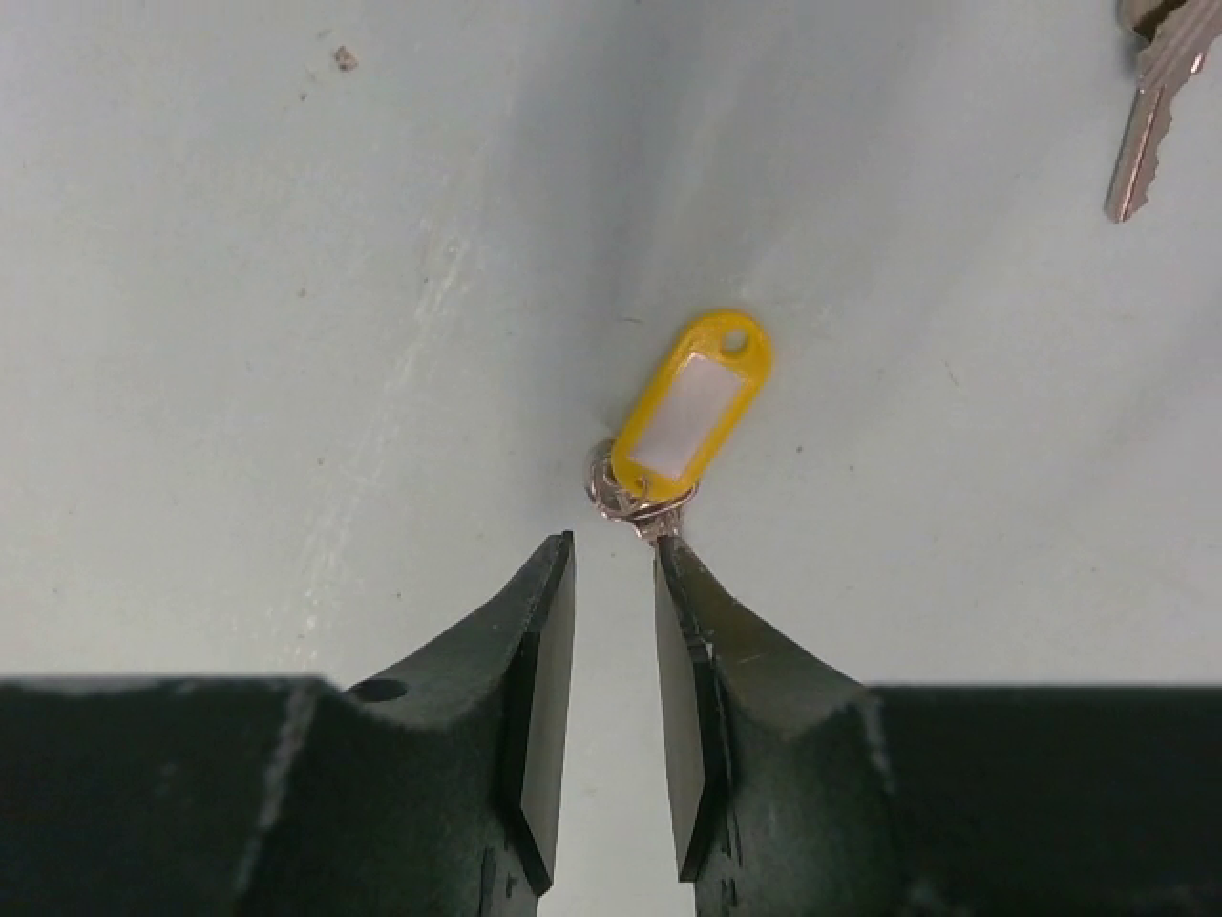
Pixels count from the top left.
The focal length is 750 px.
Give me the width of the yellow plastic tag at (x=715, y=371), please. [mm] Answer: 22 mm.
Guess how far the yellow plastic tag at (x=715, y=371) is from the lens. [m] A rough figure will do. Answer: 0.17 m.
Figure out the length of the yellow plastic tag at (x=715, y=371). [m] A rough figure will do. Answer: 0.05 m.
